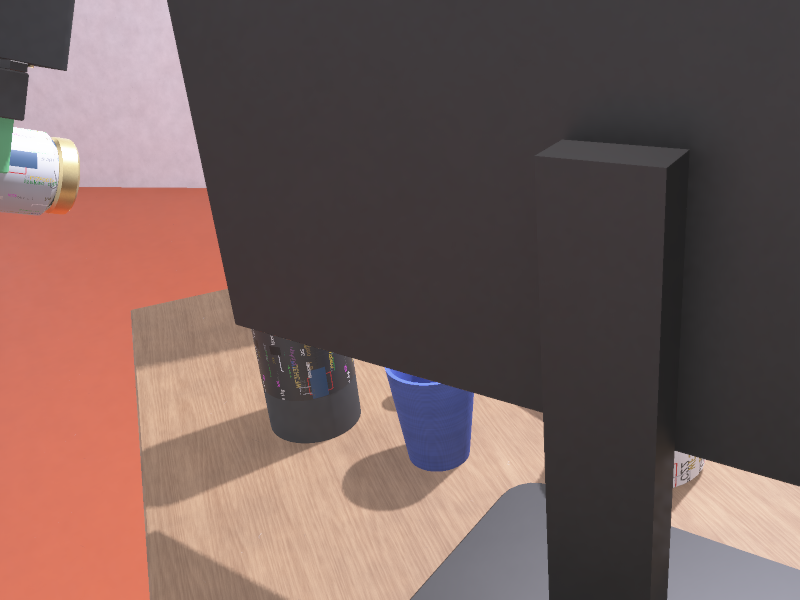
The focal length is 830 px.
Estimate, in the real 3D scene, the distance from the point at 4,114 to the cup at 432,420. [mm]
About 354 millimeters, straight-line.
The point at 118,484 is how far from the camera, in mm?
2153 millimeters.
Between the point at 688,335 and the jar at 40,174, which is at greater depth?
The jar at 40,174 is deeper.
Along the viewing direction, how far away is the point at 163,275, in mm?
3423 millimeters.
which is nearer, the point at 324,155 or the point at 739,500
Pretty sure it's the point at 324,155.
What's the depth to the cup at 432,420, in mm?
The camera is 583 millimeters from the cup at 432,420.
